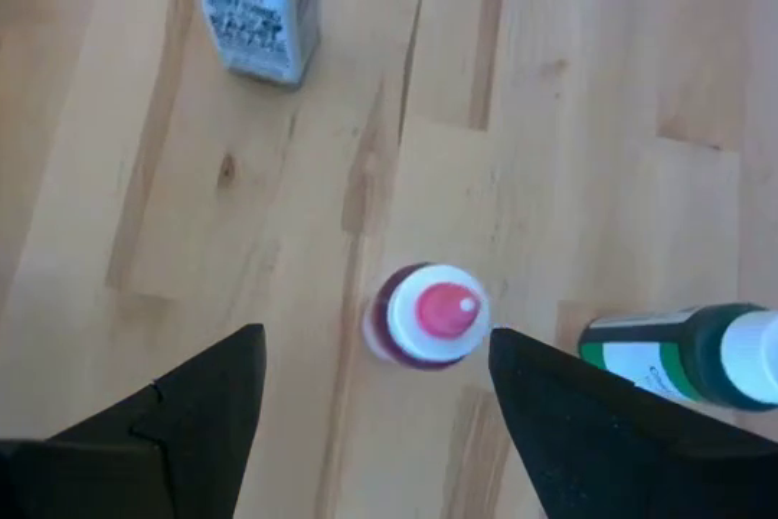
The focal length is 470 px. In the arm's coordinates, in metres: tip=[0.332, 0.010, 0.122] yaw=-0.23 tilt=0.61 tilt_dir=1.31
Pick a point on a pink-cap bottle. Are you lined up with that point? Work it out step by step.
Pink-cap bottle: pixel (432, 316)
Going straight down, the gripper lands at: (356, 366)
Error right in the image ≈ 0.015 m
Error up in the image ≈ 0.009 m
Image right, in the arm's axes = (cos(yaw), sin(yaw)) = (cos(-0.23), sin(-0.23)) = (0.974, -0.228)
Image up, in the arm's axes = (-sin(yaw), cos(yaw)) = (0.228, 0.974)
Move = error right · image right + error up · image up = 0.015 · (0.974, -0.228) + 0.009 · (0.228, 0.974) = (0.017, 0.005) m
New position = tip + move = (0.332, 0.010) + (0.017, 0.005) = (0.349, 0.015) m
Distance to move = √(0.017² + 0.005²) = 0.018 m
Lined up (within 0.02 m)? 0.018 < 0.02, so yes
